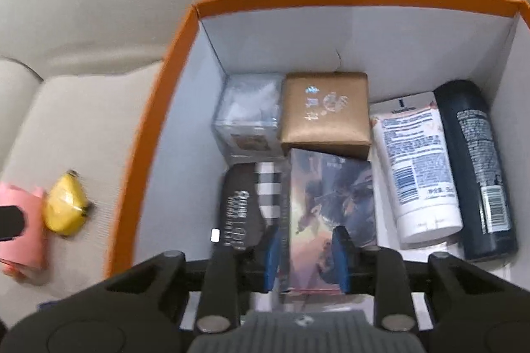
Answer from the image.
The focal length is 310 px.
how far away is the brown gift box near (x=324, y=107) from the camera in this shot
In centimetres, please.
In camera coordinates, the brown gift box near (x=324, y=107) has a depth of 21.4 cm.
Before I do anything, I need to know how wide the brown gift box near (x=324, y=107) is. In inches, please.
The estimated width of the brown gift box near (x=324, y=107) is 2.3 in.
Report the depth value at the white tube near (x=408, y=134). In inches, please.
The white tube near (x=408, y=134) has a depth from the camera of 8.8 in.
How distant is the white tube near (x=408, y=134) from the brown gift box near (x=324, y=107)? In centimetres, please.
The white tube near (x=408, y=134) lies at a distance from the brown gift box near (x=324, y=107) of about 6.7 cm.
